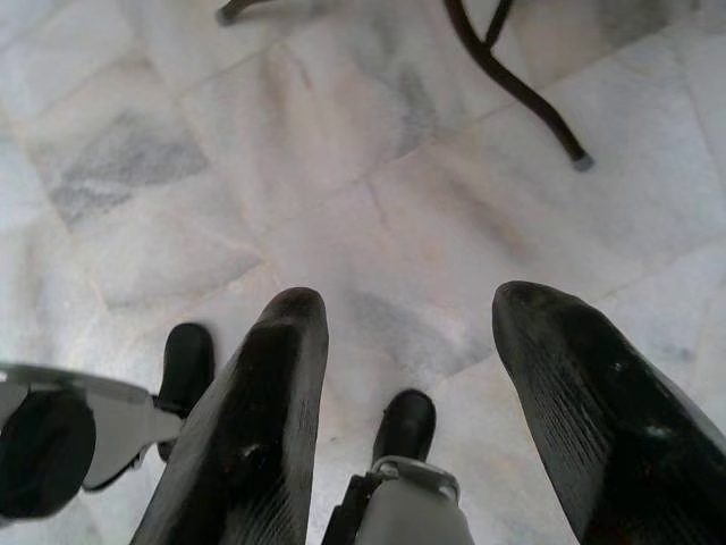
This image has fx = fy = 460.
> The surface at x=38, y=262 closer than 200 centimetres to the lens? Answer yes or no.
Yes.
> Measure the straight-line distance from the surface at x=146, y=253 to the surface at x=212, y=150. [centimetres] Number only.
18.9
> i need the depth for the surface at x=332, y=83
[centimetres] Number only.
72.7
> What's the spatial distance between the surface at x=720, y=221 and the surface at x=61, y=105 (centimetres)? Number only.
104.0
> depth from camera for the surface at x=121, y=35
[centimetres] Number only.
76.7
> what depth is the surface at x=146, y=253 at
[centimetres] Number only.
70.1
